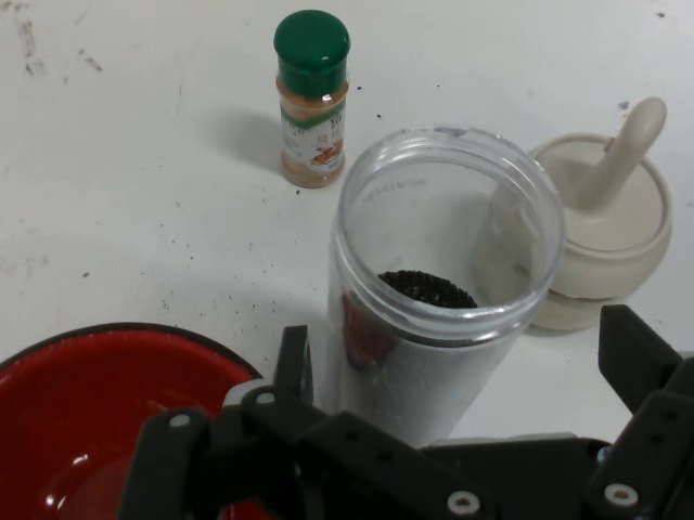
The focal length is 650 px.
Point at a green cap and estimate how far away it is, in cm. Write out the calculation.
Pixel: (311, 40)
Edge pixels: (278, 53), (347, 53)
Size in the image = 347 - 278 = 69 px
True size ≈ 3.3 cm
Depth = focal length * true size / size in the image = 650 * 3.3 / 69 = 31.1 cm
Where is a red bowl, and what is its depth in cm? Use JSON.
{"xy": [80, 392], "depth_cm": 28.5}
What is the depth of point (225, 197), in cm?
38.6
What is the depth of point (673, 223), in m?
0.392
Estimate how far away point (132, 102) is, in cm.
41.6
